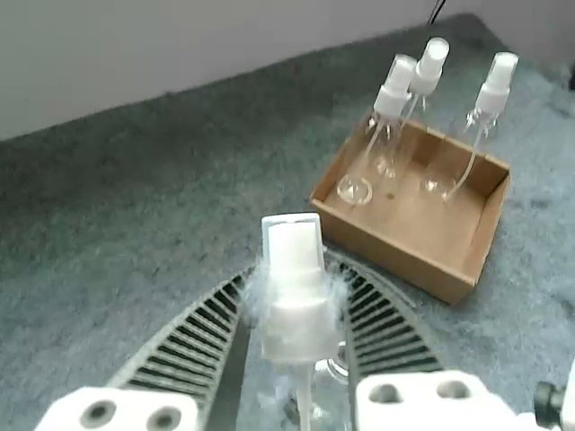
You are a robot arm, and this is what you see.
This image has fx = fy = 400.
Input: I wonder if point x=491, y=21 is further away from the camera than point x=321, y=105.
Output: Yes
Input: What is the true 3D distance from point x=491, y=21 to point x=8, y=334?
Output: 0.824 m
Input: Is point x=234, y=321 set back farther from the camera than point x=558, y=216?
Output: No
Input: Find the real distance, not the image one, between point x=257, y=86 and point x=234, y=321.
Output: 0.435 m
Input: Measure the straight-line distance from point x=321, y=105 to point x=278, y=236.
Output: 0.401 m
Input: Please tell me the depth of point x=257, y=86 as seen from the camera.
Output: 0.501 m
